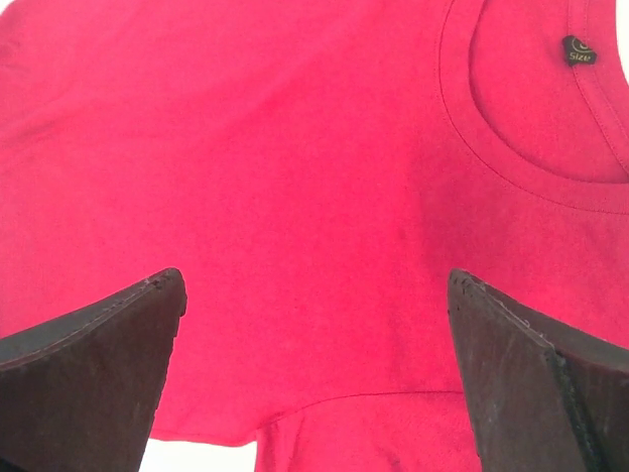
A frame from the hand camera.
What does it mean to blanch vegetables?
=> Boil them briefly, then cool them in ice water.
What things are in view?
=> I can see a pinkish-red shirt with a small dark tag at its neck, a white surface under it, and my two dark gripper fingers.
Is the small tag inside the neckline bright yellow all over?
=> No, the tag is black with small light-coloured lettering.
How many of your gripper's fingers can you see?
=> Two of my gripper's fingers are visible.
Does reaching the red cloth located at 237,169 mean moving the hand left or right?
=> left
